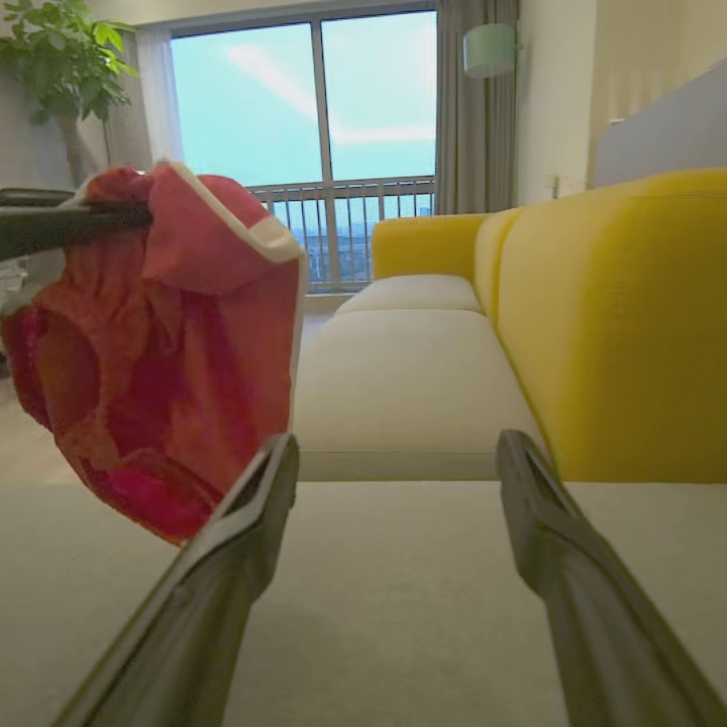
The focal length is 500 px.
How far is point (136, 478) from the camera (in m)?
0.278
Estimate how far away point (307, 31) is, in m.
3.668
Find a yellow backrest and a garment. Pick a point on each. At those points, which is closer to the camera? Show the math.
Yellow backrest: at (682, 323), depth ~ 56.0 cm
Garment: at (169, 343), depth ~ 26.7 cm
Compare the depths: 26.7 < 56.0
Closer: garment
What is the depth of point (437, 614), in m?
0.329
